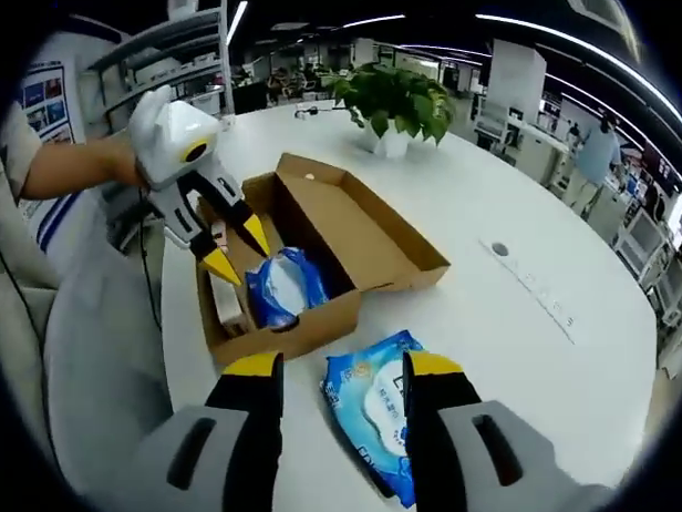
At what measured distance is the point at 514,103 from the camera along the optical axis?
2.992 metres

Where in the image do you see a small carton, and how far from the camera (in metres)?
(225, 307), 0.229 metres

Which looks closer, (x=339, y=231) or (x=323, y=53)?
(x=339, y=231)

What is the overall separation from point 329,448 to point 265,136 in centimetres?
99.3

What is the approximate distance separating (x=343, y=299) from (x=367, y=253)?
10.1 cm

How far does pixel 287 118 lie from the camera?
1072 mm

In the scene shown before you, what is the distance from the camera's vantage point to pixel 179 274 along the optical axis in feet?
1.117

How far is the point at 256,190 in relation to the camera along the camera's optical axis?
15.48 inches

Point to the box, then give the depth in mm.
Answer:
[352,228], 345 mm

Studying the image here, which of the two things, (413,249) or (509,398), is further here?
(413,249)

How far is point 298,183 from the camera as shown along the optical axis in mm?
392

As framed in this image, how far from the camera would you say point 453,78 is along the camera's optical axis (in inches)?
155.27

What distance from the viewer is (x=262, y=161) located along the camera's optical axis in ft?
2.128

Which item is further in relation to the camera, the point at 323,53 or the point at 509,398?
the point at 323,53

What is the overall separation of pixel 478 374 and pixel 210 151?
0.391m

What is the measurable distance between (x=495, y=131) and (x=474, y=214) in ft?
9.180

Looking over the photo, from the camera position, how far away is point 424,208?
1.537 ft

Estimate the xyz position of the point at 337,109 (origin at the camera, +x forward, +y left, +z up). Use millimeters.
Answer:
(1202, 24, 878)

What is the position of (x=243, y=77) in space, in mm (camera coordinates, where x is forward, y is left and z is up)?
(4162, 2453, 4439)
